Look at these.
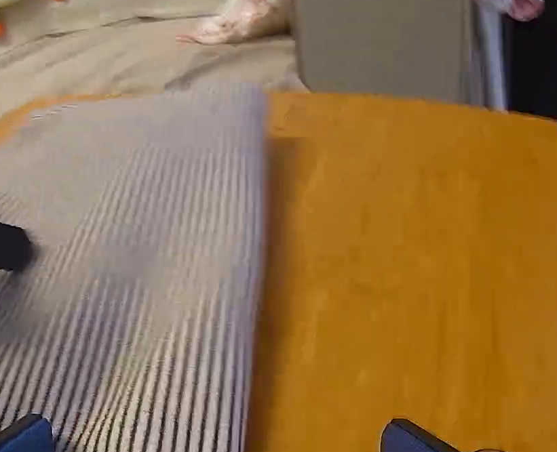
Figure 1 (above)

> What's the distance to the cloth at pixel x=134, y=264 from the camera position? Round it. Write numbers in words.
Nineteen centimetres.
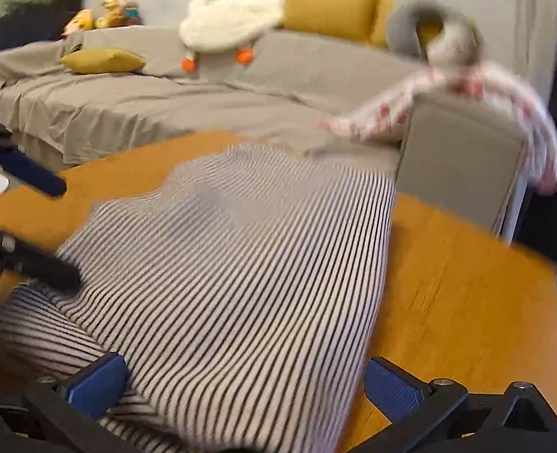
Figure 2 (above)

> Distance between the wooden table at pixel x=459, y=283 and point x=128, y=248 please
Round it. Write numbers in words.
Twenty-six centimetres.
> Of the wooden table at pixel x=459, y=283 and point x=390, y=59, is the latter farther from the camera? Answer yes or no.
Yes.
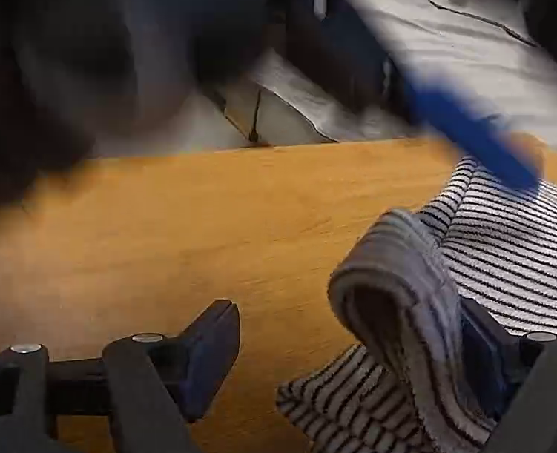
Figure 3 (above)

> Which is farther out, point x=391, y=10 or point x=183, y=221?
Point x=391, y=10.
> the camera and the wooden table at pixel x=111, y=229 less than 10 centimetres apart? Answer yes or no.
No.
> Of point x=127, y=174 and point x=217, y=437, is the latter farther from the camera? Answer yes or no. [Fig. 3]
No.
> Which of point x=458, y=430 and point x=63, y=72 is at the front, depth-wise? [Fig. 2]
Point x=458, y=430.
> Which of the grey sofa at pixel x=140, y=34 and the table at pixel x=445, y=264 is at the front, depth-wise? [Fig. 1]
The table.
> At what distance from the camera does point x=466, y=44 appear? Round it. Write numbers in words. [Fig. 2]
One hundred one centimetres.
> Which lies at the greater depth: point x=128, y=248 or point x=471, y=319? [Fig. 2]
Point x=471, y=319.
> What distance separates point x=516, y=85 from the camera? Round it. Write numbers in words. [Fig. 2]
Seventy-five centimetres.
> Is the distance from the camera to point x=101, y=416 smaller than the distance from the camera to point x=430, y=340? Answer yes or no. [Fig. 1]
Yes.
